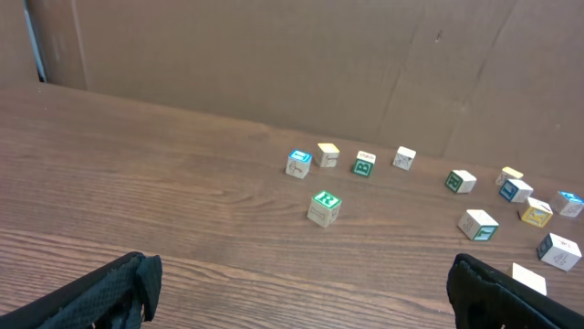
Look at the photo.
Turn the picture a quarter turn counterclockwise: would the pale cube at column 477, row 224 be above or below the blue-lettered cube at column 298, row 158? Above
If you removed whichever of the pale cube at column 477, row 224 or the blue-lettered cube at column 298, row 158 is further right in the image, which would remain? The blue-lettered cube
